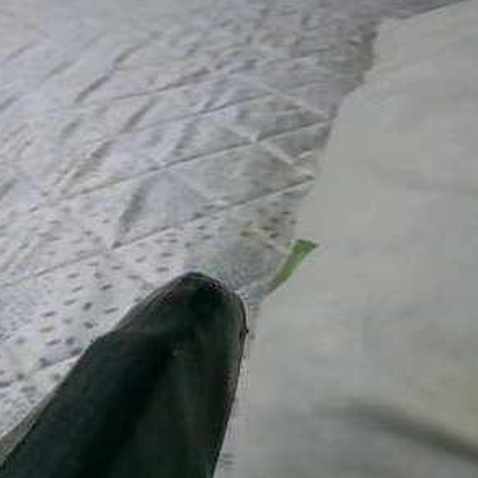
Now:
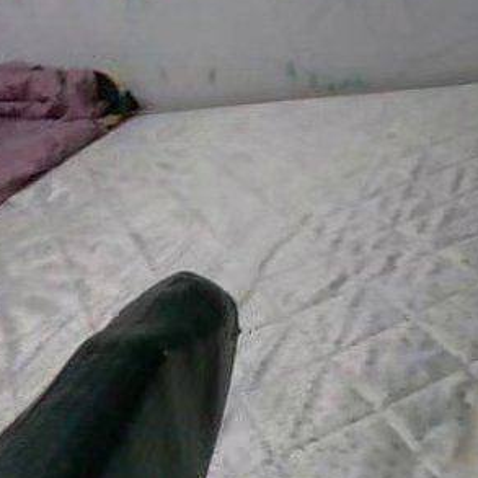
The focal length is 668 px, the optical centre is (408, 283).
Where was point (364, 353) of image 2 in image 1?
[234, 111]
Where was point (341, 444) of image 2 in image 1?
[223, 158]
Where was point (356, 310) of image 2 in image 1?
[221, 89]
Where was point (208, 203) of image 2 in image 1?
[43, 19]
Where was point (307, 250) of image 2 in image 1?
[163, 52]
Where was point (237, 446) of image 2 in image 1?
[121, 161]
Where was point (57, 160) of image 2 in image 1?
out of view
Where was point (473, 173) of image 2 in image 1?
[319, 16]
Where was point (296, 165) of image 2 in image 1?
[137, 1]
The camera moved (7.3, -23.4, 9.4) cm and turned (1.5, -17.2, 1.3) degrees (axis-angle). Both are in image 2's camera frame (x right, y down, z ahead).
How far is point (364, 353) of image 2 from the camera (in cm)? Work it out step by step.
In image 1: (234, 111)
Lens distortion: small
Corrected for the turn = (234, 111) rotated by (-1.5, 17.2, -1.3) degrees = (435, 136)
Shift in y = 136 - 353 = -217 px
Pixels from centre = 136 - 283 = -147 px
Depth = (focal length * move down - pixels from centre * move ahead) / shift = (668 * (-23.4) - (-147) * 9.4) / (-217) = (-15631.2 - (-1381.8)) / (-217) = -14249.4 / (-217) = 65.7 cm
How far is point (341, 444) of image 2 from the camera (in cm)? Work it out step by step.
In image 1: (223, 158)
Lens distortion: small
Corrected for the turn = (223, 158) rotated by (-1.5, 17.2, -1.3) degrees = (426, 182)
Shift in y = 182 - 444 = -262 px
Pixels from centre = 182 - 283 = -101 px
Depth = (focal length * move down - pixels from centre * move ahead) / shift = (668 * (-23.4) - (-101) * 9.4) / (-262) = (-15631.2 - (-949.4)) / (-262) = -14681.8 / (-262) = 56.0 cm
